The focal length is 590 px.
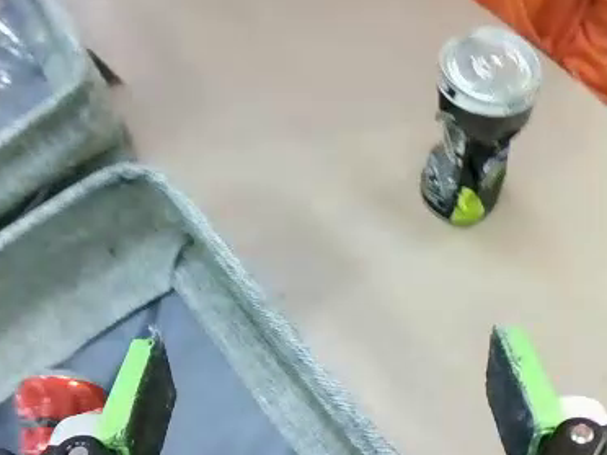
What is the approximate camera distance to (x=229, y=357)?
13.39 inches

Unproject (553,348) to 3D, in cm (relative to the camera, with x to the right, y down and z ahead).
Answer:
(15.5, 7.7, 34.2)

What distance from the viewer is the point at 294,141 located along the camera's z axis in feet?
1.405

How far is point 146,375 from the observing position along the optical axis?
0.124 m

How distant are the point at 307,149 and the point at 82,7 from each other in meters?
0.285

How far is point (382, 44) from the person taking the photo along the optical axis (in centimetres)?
47.6

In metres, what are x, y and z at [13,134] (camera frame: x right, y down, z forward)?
(-0.176, -0.054, 0.327)

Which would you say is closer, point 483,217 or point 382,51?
point 483,217

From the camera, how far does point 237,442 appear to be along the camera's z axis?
31.7 cm

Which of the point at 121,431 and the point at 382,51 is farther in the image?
the point at 382,51

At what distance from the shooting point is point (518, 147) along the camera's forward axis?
41.9cm

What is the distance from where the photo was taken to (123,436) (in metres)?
0.103

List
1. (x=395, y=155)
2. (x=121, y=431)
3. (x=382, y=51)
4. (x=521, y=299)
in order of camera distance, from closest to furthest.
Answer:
(x=121, y=431) < (x=521, y=299) < (x=395, y=155) < (x=382, y=51)

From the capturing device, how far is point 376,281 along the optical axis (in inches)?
14.61

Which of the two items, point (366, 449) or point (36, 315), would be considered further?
point (36, 315)

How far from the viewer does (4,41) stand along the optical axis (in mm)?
437

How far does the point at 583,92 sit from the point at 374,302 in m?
0.259

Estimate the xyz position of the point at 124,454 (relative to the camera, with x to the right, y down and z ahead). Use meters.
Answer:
(-0.033, 0.043, 0.102)

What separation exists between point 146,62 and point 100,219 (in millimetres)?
195

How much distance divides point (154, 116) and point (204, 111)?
41mm

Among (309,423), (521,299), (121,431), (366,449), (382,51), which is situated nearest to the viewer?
(121,431)

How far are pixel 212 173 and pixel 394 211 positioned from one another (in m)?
0.130

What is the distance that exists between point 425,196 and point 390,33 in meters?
0.168
